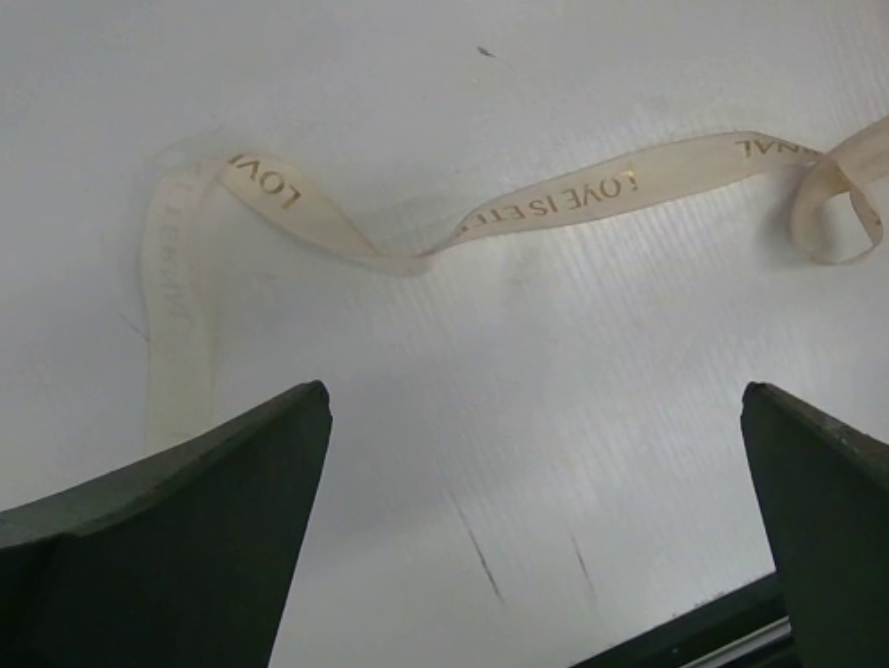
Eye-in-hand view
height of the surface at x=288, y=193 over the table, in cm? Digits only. 0.0
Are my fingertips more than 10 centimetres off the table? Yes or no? Yes
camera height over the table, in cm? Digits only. 30.1
